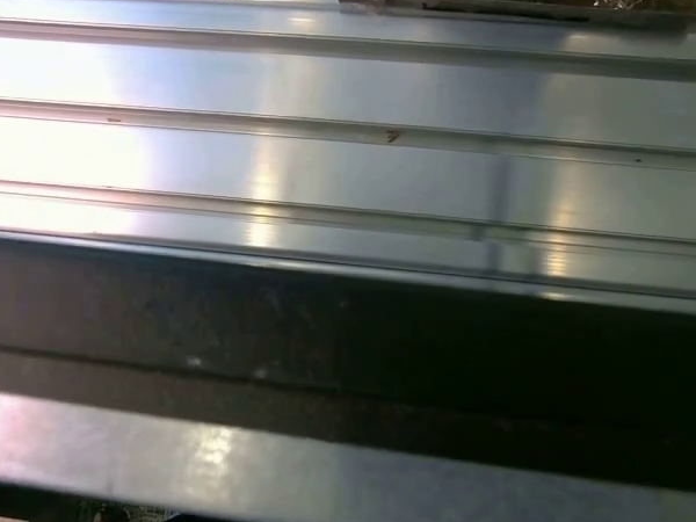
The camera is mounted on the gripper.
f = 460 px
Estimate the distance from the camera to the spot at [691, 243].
20.8 cm
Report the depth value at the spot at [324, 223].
22.0 cm
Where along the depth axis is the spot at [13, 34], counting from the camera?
22.8 cm
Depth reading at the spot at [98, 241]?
22.2 cm
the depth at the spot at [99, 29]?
22.7 cm
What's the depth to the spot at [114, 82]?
22.5 cm
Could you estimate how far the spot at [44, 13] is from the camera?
22.8 cm
